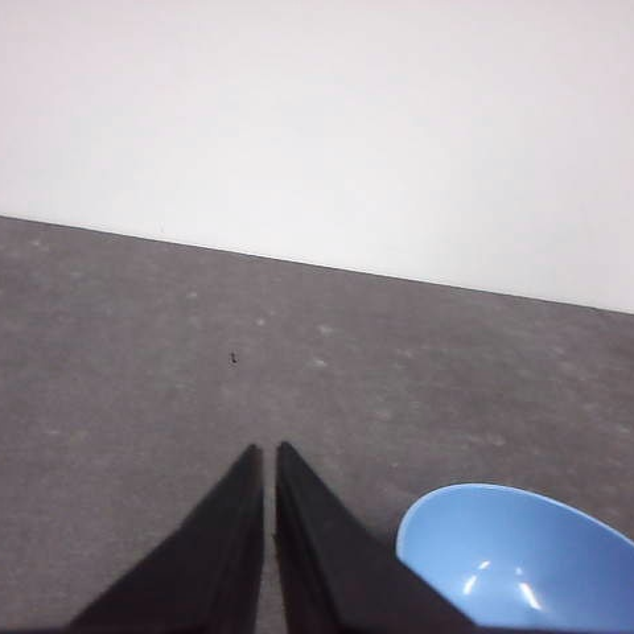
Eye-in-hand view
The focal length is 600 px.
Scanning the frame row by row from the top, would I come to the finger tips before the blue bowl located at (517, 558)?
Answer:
Yes
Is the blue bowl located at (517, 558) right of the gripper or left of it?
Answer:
Right
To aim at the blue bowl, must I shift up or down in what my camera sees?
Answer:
Down
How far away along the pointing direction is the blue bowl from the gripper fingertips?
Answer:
140mm
